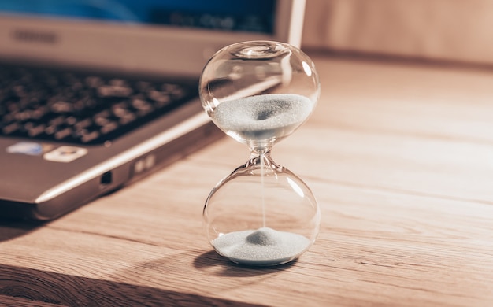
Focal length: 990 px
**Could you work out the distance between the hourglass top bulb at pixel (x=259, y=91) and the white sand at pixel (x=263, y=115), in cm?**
1 cm

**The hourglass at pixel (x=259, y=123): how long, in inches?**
4 in

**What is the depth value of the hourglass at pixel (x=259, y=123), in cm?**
42 cm

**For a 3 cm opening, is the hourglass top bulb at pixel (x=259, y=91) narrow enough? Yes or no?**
no

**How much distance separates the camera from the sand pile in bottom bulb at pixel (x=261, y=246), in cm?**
44 cm

